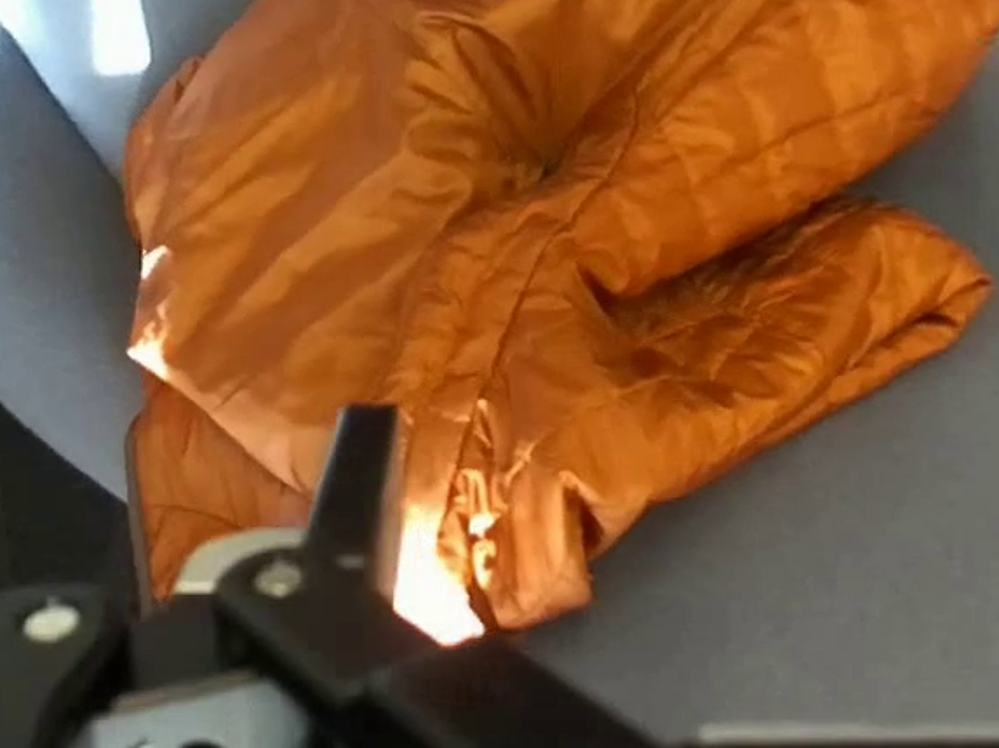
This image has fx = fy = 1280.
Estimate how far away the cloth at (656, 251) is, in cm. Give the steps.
Physical span ≈ 40.7 cm
Edges: (136, 288), (940, 232)
Span in pixels = √((940 − 136)² + (288 − 232)²) = 806 px
Depth = focal length × physical span / span in pixels = 1280 × 40.7 / 806 = 64.6 cm
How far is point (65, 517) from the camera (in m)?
1.165
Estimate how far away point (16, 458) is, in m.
1.146
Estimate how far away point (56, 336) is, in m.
0.724
